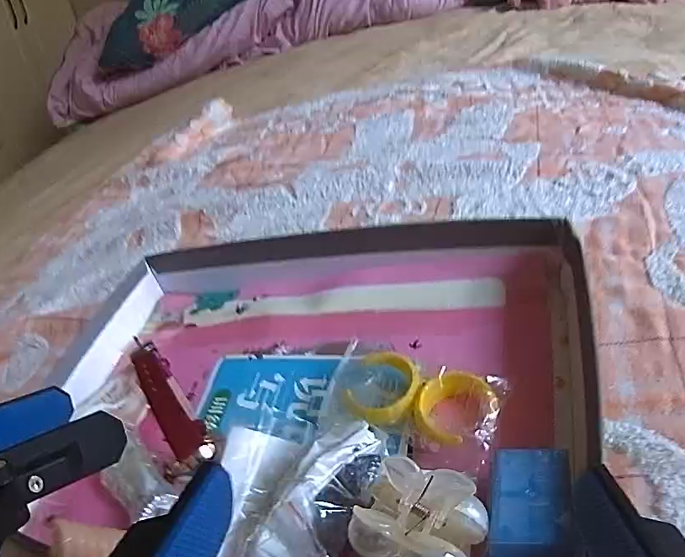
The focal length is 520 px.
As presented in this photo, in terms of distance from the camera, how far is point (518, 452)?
173mm

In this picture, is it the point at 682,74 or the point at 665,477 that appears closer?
the point at 665,477

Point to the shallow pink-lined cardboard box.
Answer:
(578, 422)

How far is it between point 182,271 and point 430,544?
0.939 feet

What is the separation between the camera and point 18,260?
0.628m

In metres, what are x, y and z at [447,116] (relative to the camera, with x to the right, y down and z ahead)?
(0.114, -0.184, 0.555)

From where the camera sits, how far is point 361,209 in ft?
1.359

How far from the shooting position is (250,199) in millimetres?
490

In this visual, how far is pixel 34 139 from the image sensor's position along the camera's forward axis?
225.6 centimetres

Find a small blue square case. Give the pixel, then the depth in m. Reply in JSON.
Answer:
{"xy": [530, 502], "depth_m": 0.154}

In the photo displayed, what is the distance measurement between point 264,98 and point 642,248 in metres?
0.772

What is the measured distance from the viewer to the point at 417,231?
305 millimetres

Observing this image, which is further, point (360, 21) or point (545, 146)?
point (360, 21)

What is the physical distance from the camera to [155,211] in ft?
1.805

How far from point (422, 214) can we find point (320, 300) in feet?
0.372

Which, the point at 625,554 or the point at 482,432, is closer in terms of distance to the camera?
the point at 625,554

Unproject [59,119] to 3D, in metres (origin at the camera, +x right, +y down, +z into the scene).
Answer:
(-0.961, -0.554, 1.499)

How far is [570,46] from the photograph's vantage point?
748 millimetres

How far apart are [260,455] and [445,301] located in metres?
0.138
